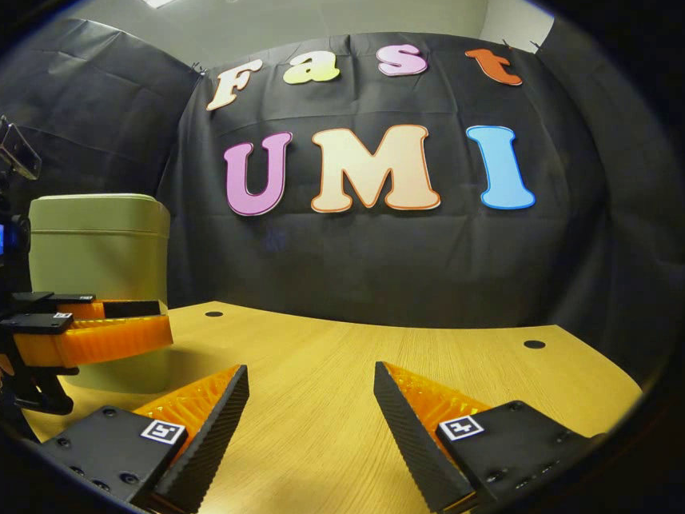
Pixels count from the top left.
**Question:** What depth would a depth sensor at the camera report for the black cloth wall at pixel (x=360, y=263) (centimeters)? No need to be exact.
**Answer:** 71

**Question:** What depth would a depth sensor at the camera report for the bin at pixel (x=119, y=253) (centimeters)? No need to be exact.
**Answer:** 20

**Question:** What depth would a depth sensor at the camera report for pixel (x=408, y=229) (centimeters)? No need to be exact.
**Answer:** 67

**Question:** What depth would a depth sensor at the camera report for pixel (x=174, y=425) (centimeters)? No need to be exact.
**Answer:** 6

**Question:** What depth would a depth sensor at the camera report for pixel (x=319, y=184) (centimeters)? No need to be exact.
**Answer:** 74

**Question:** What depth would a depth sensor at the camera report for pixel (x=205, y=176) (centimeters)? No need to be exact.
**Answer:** 87

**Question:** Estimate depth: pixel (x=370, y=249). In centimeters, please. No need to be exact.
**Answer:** 70

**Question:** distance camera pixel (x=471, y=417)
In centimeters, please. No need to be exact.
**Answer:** 7

